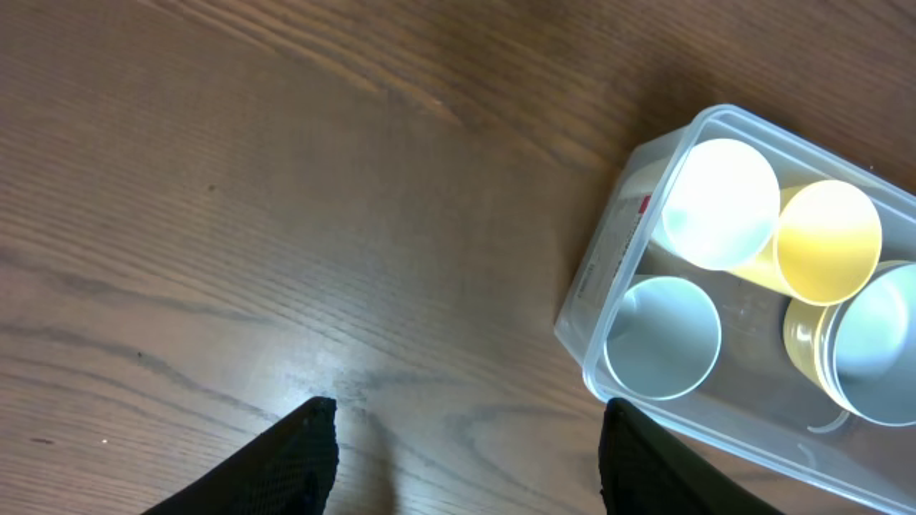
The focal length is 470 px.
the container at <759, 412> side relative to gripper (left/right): right
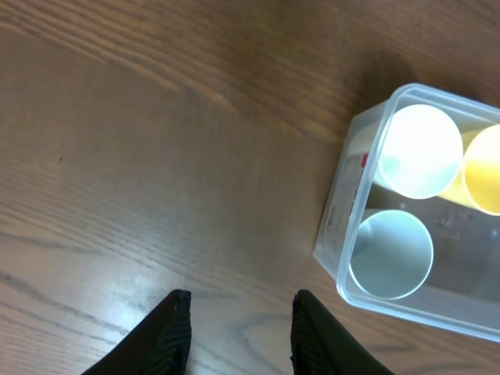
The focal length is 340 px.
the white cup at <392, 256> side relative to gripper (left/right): right
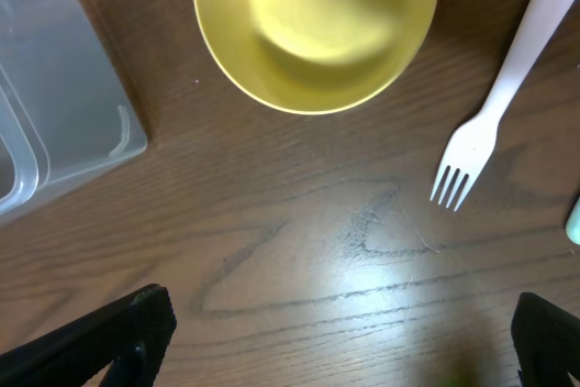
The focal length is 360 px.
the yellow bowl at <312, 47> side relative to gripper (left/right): left
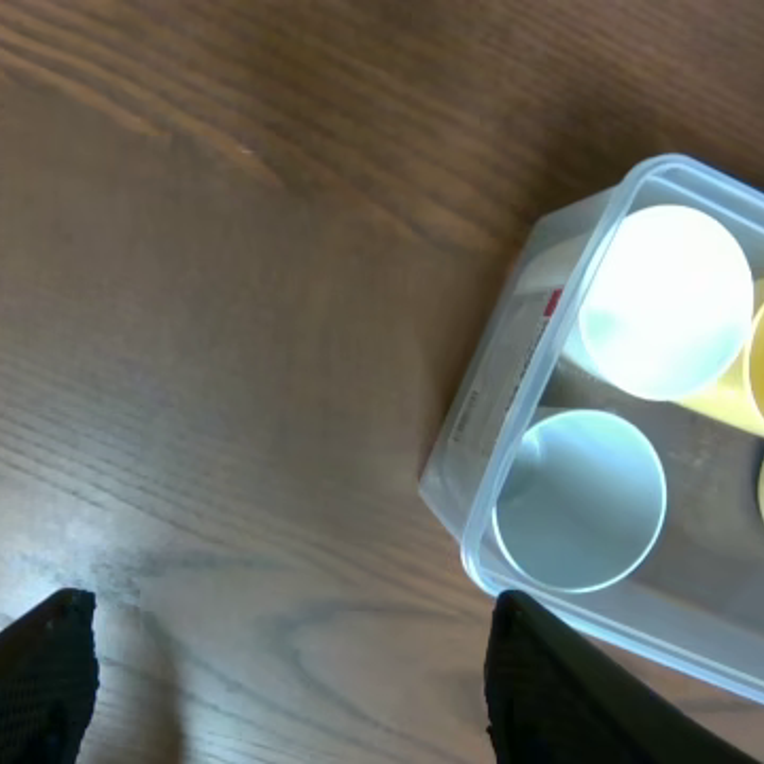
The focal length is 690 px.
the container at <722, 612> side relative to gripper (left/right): right
